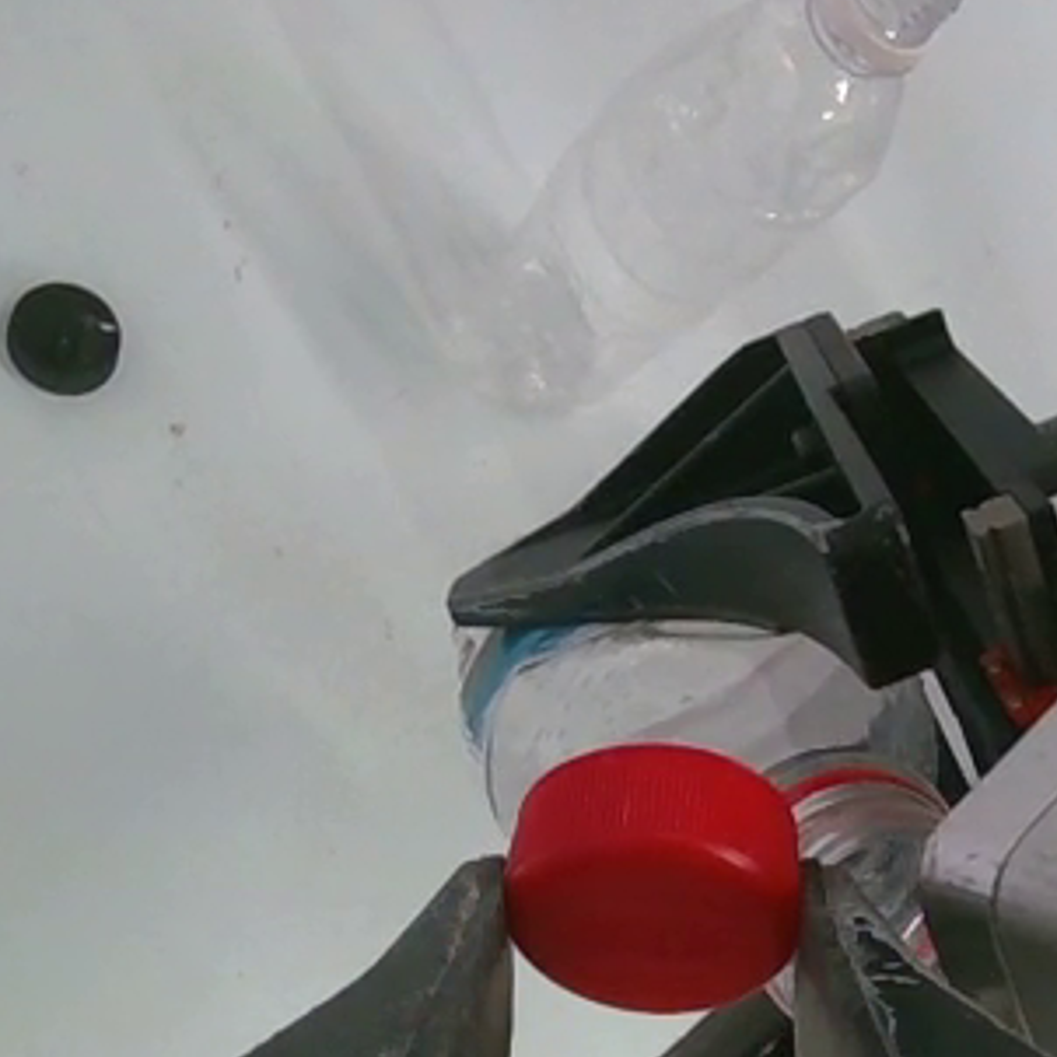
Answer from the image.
**Question:** Would you advise leaving a bigger empty area for the small round red plastic cap at pixel 652,852 than for the bottle at pixel 747,134 on a desk? Answer in JSON.
**Answer:** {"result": "no"}

**Question:** If the true camera distance of the bottle at pixel 747,134 were mistakenly recorded as the distance of the small round red plastic cap at pixel 652,852, would the recorded value for the small round red plastic cap at pixel 652,852 be too high or too low? Answer in JSON.
**Answer:** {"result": "too high"}

**Question:** If you stood in front of the camera looking at it, would the bottle at pixel 747,134 be on your right? Answer in JSON.
**Answer:** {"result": "no"}

**Question:** Flicking between left and right images of a stereo camera here, which would appear to jump more: the bottle at pixel 747,134 or the small round red plastic cap at pixel 652,852? Answer in JSON.
**Answer:** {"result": "the small round red plastic cap"}

